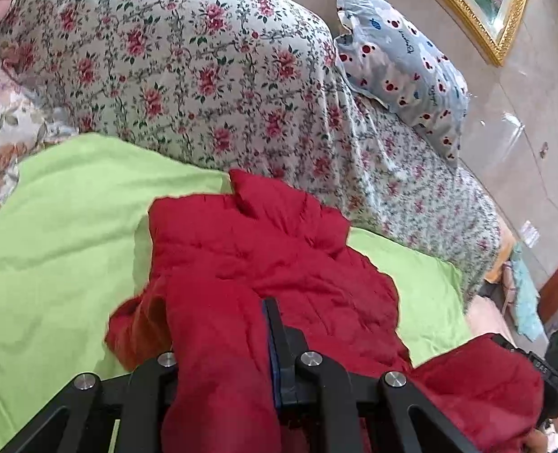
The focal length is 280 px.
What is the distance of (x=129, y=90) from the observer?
39.0 centimetres

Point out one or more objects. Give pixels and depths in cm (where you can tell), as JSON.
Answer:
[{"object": "lime green sheet", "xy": [25, 254], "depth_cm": 23.6}, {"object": "big floral quilt", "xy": [184, 64], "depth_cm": 38.5}, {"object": "red padded jacket", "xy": [269, 254]}, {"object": "blue bear-print pillow", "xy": [400, 59], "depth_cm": 48.8}]

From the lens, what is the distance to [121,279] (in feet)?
1.01

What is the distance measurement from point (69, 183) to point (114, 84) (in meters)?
0.19

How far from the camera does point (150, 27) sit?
329 mm

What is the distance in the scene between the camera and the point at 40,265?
246 mm

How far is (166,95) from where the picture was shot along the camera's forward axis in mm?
411

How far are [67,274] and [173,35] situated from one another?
392 mm

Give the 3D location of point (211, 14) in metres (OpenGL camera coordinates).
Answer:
(-0.093, 0.344, -0.344)

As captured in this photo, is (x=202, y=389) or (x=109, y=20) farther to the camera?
(x=109, y=20)

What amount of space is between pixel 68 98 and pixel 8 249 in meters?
0.30

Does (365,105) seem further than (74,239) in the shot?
Yes

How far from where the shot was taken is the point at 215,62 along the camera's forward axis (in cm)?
39.6

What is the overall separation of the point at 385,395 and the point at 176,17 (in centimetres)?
50.2

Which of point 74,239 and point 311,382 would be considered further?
point 74,239

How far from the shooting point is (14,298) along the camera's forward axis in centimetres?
19.7

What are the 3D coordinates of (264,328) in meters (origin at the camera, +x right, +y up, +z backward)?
(-0.005, -0.038, -0.099)

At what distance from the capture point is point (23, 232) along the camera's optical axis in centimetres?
24.8
